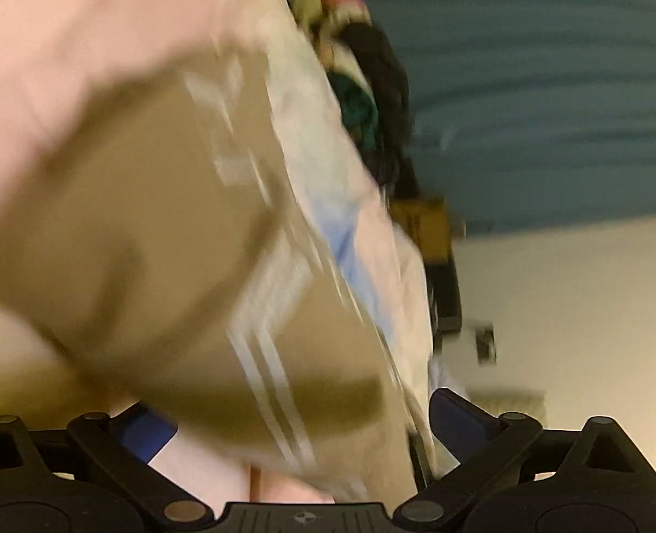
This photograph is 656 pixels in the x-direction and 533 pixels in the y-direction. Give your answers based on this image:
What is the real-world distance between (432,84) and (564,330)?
120.7 centimetres

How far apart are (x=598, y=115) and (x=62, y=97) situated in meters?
1.952

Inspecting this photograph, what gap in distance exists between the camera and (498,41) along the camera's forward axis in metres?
1.295

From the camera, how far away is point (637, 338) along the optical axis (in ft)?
4.597

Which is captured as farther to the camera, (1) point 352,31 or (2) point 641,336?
(2) point 641,336

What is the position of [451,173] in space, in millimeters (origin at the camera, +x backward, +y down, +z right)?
(-1793, -442, 583)

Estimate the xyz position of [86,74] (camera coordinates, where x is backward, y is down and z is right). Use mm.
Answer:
(-131, -82, -98)

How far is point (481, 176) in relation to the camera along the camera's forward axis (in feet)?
5.855

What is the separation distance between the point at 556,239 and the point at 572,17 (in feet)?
3.747

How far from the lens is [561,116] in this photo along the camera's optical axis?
1.465 meters

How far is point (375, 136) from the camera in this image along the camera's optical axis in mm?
1263

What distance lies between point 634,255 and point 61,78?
2.278 metres

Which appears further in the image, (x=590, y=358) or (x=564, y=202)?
(x=564, y=202)

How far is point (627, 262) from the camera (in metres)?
1.629

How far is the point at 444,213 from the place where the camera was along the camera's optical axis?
172.1 cm

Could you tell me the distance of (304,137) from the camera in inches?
15.81

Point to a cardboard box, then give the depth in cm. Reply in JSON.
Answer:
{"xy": [426, 222], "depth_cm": 171.2}

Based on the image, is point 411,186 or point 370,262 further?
point 411,186

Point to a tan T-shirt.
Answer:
(149, 243)
